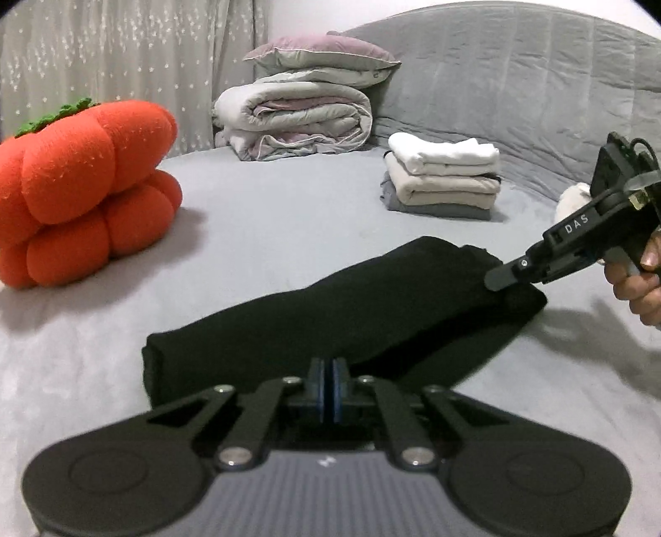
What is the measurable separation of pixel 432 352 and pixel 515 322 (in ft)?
0.350

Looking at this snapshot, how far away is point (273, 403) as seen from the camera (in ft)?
0.261

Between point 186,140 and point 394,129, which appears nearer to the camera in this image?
point 394,129

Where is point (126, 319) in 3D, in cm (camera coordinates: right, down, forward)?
(-20.9, 4.9, 27.0)

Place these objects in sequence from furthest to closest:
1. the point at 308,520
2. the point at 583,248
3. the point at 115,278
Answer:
the point at 115,278
the point at 583,248
the point at 308,520

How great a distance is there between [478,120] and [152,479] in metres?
1.073

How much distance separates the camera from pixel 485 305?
0.262 metres

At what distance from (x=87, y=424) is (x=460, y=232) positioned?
0.536 metres

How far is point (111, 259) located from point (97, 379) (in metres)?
0.255

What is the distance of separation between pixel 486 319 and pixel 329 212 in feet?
1.120

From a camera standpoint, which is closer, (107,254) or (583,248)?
(583,248)

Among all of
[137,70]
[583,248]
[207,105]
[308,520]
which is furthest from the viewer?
[207,105]

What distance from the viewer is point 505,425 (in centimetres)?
6.4

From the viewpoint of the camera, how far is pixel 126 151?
0.301m

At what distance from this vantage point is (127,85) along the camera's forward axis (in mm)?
1575

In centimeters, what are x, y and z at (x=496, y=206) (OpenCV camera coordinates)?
(36.0, -14.0, 60.6)

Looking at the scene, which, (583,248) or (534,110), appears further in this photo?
(534,110)

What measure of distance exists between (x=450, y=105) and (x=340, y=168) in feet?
1.550

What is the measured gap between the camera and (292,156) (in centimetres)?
102.9

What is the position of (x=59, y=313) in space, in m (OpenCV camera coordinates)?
(-0.325, 0.047, 0.267)

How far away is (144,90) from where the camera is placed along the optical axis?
1684 mm

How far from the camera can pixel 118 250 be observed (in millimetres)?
373

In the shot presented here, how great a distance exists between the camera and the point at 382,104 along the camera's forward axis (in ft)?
3.768
